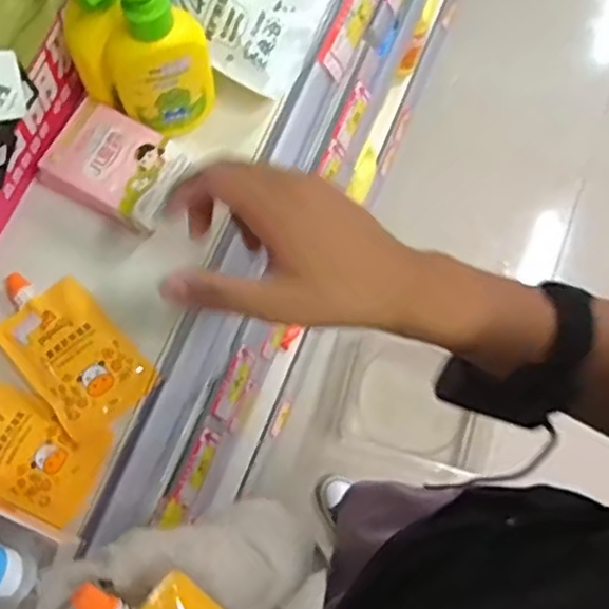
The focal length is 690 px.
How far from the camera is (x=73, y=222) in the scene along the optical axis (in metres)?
0.51

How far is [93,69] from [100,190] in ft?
0.27

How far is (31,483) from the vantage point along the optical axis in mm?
430

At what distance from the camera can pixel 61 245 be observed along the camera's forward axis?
0.51 meters

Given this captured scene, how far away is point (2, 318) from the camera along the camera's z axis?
483 millimetres

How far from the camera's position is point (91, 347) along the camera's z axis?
46.9cm

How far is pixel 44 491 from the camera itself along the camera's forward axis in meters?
0.43

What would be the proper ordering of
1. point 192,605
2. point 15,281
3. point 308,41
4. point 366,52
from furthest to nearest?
1. point 366,52
2. point 308,41
3. point 15,281
4. point 192,605

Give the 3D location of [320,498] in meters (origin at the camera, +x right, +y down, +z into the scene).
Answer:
(0.030, 0.428, 1.496)

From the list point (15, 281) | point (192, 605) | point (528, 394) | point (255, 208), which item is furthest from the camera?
point (15, 281)

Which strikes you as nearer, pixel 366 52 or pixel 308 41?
pixel 308 41

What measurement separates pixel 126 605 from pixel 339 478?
1237 millimetres

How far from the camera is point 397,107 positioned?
165.6 centimetres

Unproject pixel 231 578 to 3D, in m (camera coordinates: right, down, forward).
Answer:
(-0.037, 0.138, 0.334)

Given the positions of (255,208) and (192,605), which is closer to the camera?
(192,605)

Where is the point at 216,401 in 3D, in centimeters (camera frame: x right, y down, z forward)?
(-10.0, 11.0, 75.7)

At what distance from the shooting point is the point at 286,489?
1.49 m

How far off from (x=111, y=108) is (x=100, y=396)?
0.22 metres

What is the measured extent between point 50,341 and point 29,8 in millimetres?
217

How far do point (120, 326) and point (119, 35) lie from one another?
0.642 ft

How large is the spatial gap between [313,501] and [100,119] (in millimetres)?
1152

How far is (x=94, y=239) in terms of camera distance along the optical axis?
511 mm

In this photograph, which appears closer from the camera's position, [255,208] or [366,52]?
[255,208]
